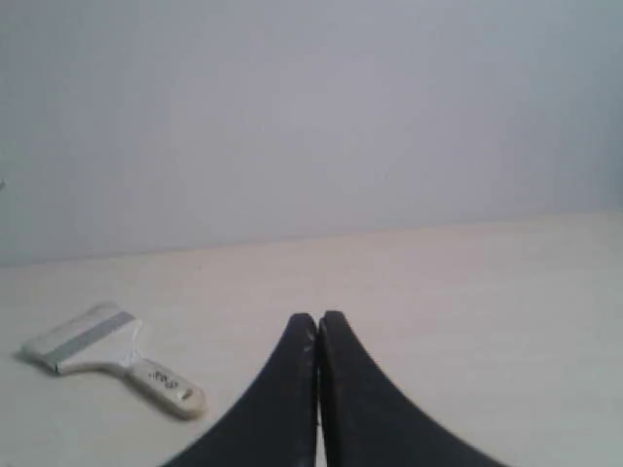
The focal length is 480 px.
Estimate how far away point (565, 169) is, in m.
0.662
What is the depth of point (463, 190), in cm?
67.3
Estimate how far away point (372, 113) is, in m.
0.622
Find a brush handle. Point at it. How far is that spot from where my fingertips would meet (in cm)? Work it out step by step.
Where the fingertips would meet: at (316, 349), depth: about 12.0 cm
Brush handle: at (182, 398), depth: about 43.0 cm
Forward = object depth - fingertip depth = 43.0 - 12.0 = 31.0 cm
Right of the fingertips: about -11.5 cm
Down from the fingertips: about 12.9 cm
Straight-line distance = sqrt(forward^2 + right^2 + down^2) = sqrt(31.0^2 + (-11.5)^2 + 12.9^2) = 35.5 cm
